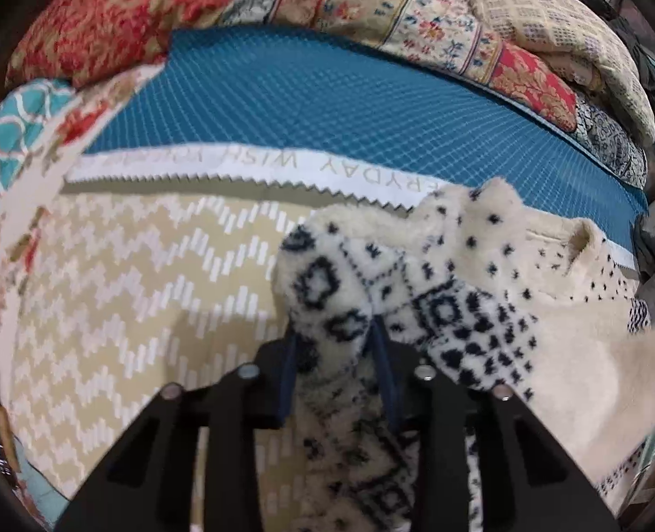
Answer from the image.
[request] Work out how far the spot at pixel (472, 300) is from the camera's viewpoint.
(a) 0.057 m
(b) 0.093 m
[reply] (b) 0.093 m
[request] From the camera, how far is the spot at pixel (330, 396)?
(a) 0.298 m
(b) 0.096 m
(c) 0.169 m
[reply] (b) 0.096 m
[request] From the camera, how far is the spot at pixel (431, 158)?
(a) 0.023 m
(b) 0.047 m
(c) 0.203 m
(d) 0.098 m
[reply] (c) 0.203 m
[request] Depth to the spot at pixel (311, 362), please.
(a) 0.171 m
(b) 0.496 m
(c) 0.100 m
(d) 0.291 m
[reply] (c) 0.100 m
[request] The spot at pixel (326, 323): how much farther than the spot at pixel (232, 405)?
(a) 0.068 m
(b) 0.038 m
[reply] (b) 0.038 m
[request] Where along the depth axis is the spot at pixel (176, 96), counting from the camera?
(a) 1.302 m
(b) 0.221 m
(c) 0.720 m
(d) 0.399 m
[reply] (b) 0.221 m
